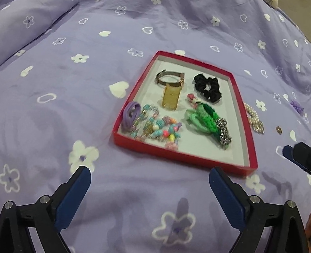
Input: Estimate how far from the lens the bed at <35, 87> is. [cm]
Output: 21.6
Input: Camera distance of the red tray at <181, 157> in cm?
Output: 18.0
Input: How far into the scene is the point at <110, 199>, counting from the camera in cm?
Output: 13.8
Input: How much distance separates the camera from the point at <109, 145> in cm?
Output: 18.8
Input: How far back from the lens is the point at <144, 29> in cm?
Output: 42.3
